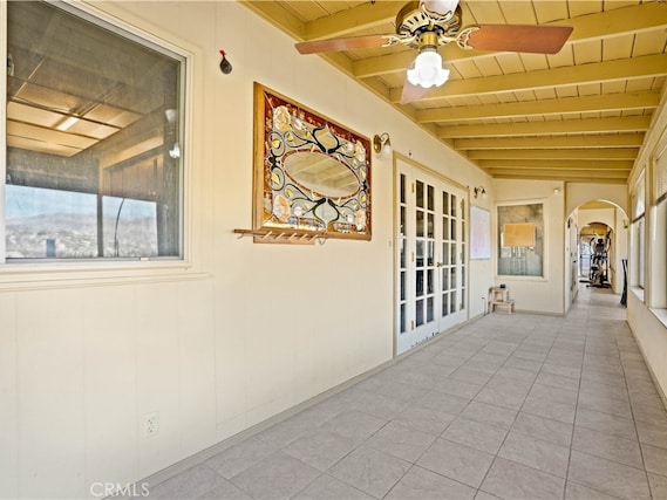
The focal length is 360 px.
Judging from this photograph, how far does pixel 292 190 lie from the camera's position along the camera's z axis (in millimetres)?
2632

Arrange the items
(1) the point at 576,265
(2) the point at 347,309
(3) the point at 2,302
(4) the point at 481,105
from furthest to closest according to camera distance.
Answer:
(1) the point at 576,265 → (4) the point at 481,105 → (2) the point at 347,309 → (3) the point at 2,302

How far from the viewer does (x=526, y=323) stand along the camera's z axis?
5803 millimetres

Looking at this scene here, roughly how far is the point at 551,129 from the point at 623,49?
1525mm

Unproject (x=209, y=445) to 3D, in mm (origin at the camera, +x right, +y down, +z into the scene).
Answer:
(-732, 1158, 2157)

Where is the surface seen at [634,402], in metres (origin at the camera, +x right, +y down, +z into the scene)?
(2.43, 1.22, 2.80)

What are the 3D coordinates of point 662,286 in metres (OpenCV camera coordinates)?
(3.30, 0.36, 3.48)

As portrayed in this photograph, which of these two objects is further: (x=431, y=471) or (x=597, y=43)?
(x=597, y=43)

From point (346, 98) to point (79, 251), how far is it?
8.01 ft

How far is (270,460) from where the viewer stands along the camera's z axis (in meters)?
2.08

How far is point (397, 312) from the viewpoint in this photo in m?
3.96

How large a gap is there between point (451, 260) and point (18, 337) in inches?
197

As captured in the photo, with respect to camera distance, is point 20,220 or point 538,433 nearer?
point 20,220

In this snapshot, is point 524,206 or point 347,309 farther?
point 524,206

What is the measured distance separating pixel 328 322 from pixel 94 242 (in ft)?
5.90

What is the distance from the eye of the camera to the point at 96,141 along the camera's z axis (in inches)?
68.7

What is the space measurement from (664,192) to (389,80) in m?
2.83

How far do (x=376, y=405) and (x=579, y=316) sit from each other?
5.59m

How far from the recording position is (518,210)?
7033 mm

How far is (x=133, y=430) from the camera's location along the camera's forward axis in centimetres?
184

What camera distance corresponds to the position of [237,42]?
7.59 ft

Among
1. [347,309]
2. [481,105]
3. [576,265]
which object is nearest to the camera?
[347,309]

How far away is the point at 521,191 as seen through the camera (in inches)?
275
